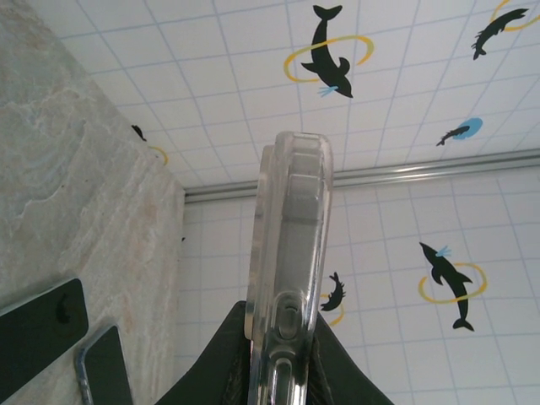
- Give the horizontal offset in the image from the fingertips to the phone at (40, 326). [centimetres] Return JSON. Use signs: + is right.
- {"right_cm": -22.4}
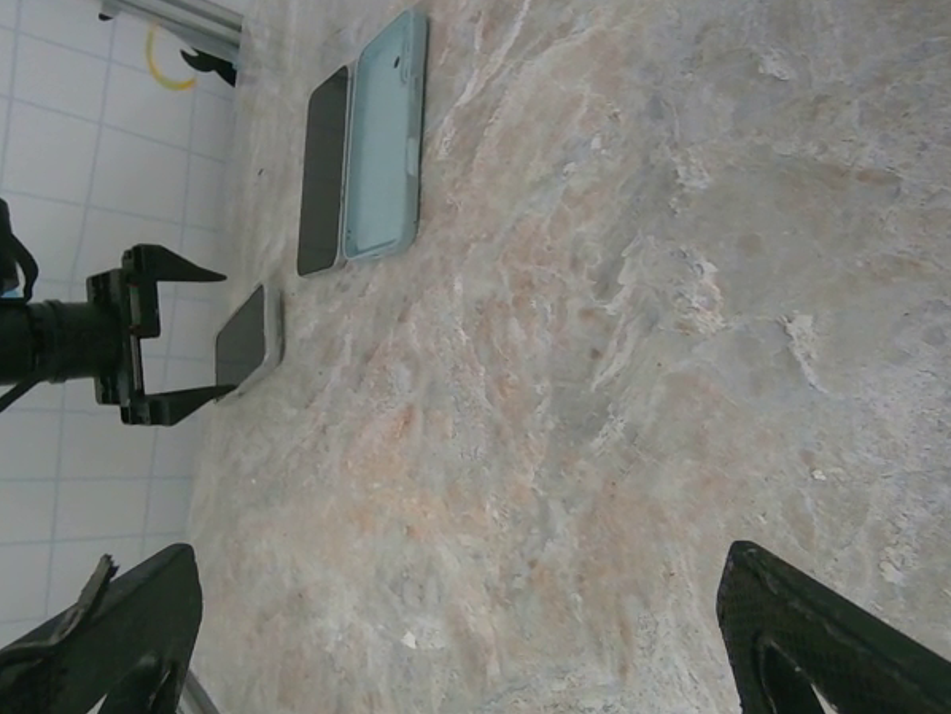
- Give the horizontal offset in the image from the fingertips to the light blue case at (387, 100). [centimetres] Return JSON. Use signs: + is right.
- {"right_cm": -4.6}
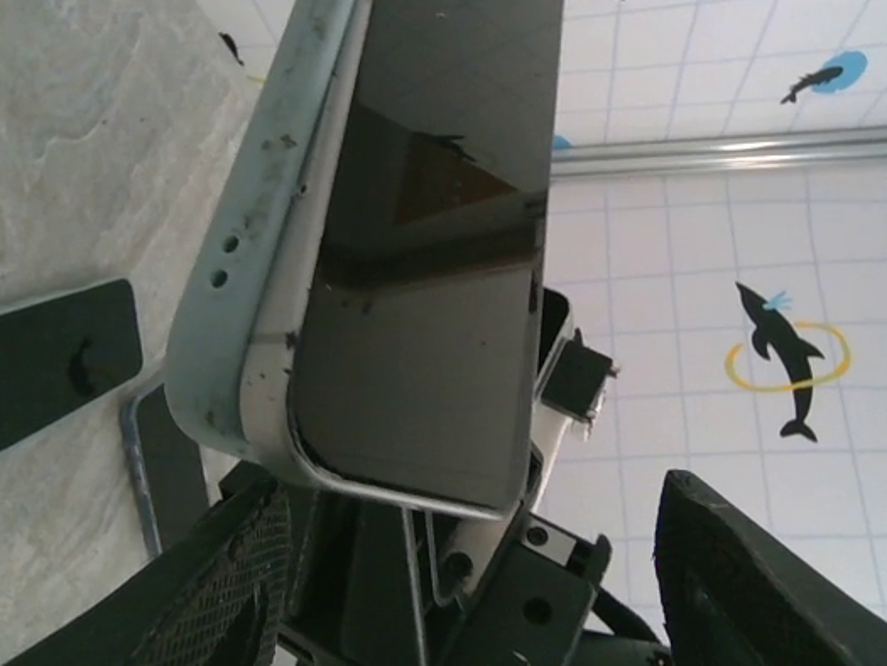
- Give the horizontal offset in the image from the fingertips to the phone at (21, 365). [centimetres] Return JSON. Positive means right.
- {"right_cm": -24.3}
